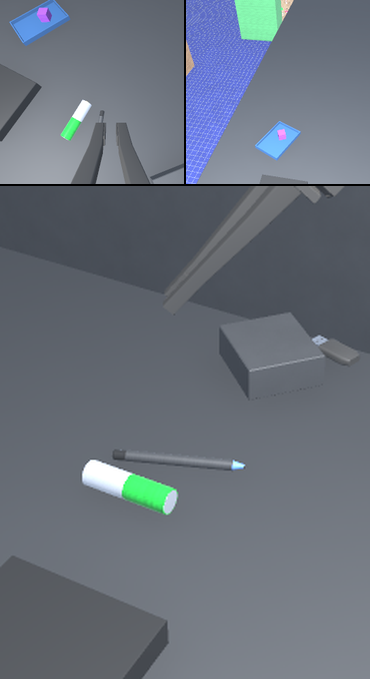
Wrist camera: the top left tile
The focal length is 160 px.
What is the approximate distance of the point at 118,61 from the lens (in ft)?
0.97

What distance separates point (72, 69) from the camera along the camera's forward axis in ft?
1.02

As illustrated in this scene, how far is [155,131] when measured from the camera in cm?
23.7

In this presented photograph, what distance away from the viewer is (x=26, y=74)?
33.0 cm

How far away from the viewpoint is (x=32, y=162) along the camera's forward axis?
0.27m

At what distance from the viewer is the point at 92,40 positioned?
0.33 metres

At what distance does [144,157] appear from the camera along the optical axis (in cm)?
22.9
